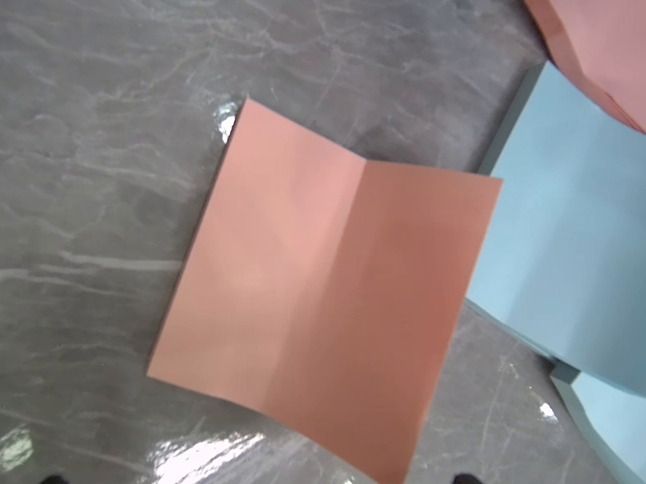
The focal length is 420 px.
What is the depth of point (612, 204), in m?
0.14
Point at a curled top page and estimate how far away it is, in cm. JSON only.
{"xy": [310, 324], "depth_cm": 12.3}
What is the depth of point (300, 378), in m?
0.12
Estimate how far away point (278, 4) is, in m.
0.12
